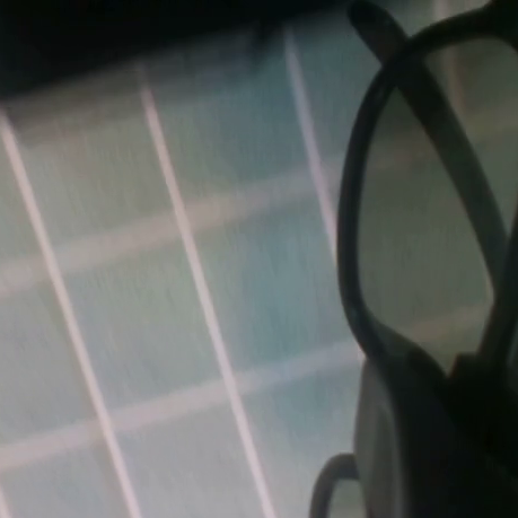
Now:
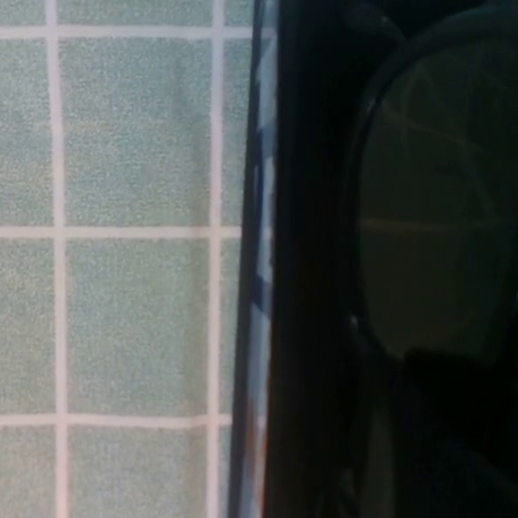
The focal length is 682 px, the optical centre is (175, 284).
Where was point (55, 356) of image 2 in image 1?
out of view
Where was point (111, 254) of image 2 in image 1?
out of view
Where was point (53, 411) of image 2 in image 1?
out of view
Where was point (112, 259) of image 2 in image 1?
out of view
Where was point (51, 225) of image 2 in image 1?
out of view
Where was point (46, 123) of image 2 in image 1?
out of view
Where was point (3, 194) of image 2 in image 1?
out of view
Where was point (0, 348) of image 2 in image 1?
out of view
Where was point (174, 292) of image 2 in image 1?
out of view
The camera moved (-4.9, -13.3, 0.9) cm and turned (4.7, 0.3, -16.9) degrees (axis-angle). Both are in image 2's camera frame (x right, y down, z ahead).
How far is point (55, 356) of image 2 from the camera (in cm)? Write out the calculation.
Same point in image 1: out of view, so can't triangulate
Estimated depth: about 19.6 cm
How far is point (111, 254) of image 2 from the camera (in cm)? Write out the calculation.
Same point in image 1: out of view, so can't triangulate
Estimated depth: about 19.5 cm
